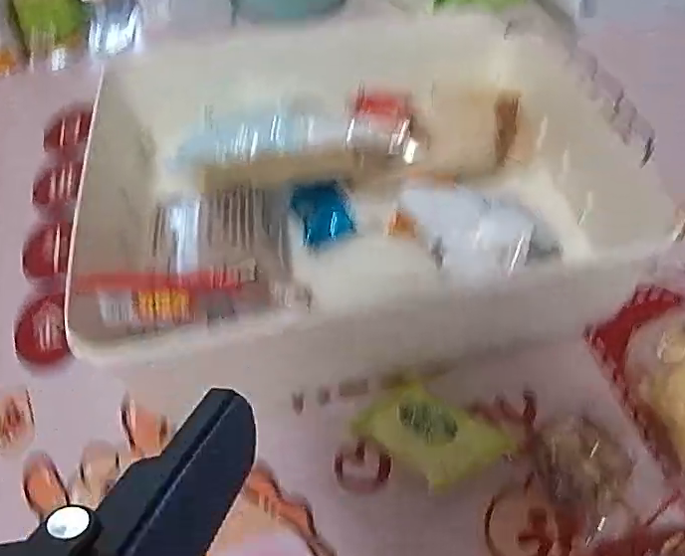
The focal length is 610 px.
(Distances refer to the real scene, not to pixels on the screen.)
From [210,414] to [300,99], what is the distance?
0.38 m

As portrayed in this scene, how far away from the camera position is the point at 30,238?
417 millimetres

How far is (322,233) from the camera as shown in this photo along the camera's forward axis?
0.39m

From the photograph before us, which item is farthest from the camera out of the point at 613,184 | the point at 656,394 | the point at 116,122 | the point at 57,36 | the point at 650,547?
the point at 57,36

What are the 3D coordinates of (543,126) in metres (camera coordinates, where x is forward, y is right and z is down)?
(0.419, 0.144, -0.110)

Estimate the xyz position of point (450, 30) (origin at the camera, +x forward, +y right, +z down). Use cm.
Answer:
(43.2, 7.7, -18.7)

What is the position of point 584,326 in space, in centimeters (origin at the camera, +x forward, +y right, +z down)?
(34.5, 14.3, 3.1)

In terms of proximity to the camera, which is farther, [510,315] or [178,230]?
[178,230]

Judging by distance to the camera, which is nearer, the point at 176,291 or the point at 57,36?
the point at 176,291

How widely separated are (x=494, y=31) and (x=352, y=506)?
0.35 metres

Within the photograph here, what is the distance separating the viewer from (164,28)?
582 millimetres

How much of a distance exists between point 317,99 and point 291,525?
1.011 ft

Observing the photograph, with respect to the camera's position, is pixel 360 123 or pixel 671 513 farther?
pixel 360 123

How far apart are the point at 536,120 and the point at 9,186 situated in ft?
1.40

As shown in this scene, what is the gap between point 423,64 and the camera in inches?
17.73

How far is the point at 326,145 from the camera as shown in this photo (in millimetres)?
339

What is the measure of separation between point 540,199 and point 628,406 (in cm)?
16.7

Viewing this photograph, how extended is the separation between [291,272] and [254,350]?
11.4 cm

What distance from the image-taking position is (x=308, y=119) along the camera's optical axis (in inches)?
13.49

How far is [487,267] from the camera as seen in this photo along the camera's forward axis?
0.32 m

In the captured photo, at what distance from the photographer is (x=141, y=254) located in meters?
0.40

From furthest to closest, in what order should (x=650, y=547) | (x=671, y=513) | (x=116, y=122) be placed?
1. (x=116, y=122)
2. (x=671, y=513)
3. (x=650, y=547)

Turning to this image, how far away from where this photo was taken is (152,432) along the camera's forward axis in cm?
32.5
